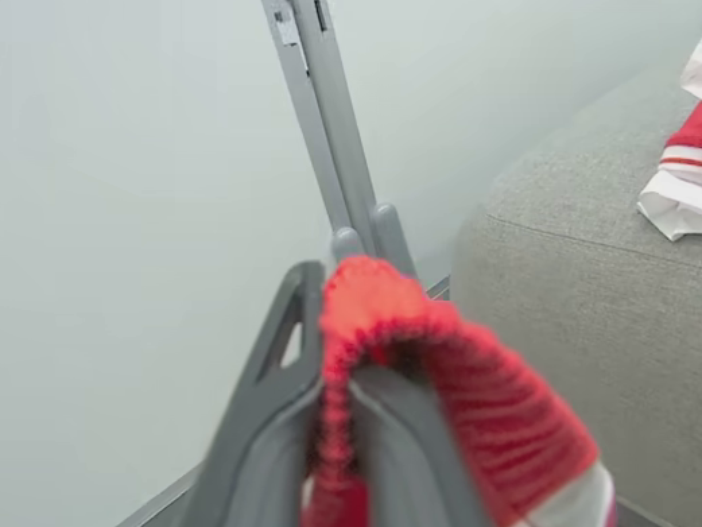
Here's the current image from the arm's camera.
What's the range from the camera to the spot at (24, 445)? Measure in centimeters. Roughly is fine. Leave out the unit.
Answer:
62
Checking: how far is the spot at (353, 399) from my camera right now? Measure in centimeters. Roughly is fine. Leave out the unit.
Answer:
7
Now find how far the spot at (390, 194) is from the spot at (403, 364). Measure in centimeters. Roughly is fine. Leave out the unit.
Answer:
78
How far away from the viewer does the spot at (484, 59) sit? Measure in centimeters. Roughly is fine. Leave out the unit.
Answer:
91
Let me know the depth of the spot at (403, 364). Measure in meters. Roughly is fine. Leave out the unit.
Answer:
0.08
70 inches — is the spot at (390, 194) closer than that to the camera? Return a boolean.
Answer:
True
